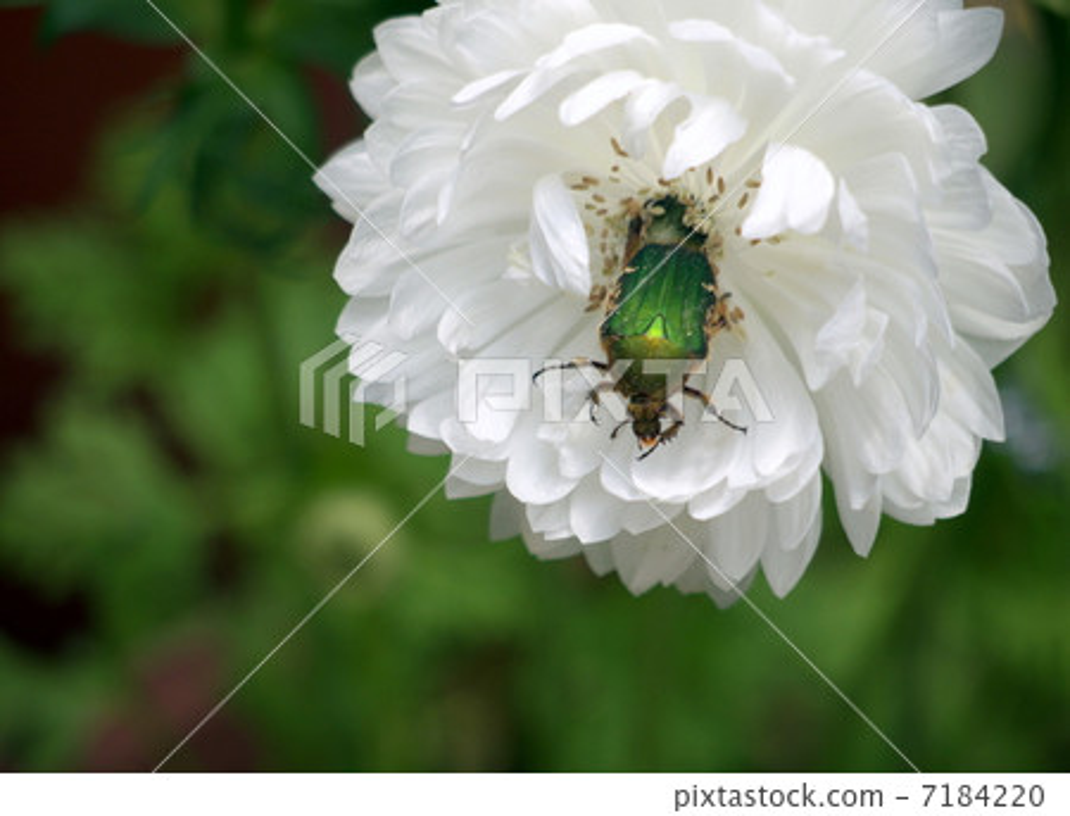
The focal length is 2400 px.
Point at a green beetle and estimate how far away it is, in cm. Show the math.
Pixel: (659, 322)
Edge pixels: (643, 457), (674, 198)
Size in the image = sqrt((674 - 643)^2 + (457 - 198)^2) = 261 px
Actual size: about 1.8 cm
Depth = focal length * actual size / size in the image = 2400 * 1.8 / 261 = 16.6 cm
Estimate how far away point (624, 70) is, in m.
0.157
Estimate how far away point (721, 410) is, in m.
0.168
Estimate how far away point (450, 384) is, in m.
0.165
